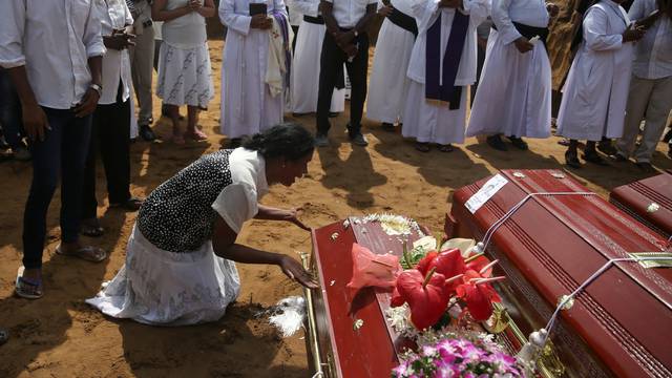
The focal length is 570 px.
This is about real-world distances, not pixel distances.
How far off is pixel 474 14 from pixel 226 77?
2507 millimetres

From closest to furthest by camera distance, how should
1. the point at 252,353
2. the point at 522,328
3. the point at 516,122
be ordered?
the point at 522,328 < the point at 252,353 < the point at 516,122

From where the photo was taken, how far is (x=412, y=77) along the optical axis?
587 cm

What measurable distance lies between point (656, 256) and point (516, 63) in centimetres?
434

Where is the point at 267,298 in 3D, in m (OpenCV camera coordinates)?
(-0.40, 0.63, 3.26)

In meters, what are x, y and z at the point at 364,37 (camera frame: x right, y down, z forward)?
(0.29, -1.53, 5.70)

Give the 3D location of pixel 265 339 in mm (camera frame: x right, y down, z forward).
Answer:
(-366, 778, 2918)

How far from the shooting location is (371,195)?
4.79 m

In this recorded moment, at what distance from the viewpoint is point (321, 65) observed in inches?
225

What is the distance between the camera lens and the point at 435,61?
18.5 ft

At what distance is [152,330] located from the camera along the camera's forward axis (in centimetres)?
288

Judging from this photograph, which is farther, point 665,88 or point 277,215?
point 665,88

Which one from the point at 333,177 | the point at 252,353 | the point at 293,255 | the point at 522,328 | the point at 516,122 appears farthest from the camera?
the point at 516,122

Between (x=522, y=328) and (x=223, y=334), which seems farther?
(x=223, y=334)

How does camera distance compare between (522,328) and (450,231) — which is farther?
(450,231)

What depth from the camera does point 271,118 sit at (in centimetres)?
555

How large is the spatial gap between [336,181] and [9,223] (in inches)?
99.7

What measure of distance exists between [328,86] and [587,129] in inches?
107

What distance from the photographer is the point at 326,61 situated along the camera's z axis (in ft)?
18.5

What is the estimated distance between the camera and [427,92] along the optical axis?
19.0ft

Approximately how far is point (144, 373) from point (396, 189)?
2.88 m

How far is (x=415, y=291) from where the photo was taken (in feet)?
6.22

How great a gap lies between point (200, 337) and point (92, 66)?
1540 mm
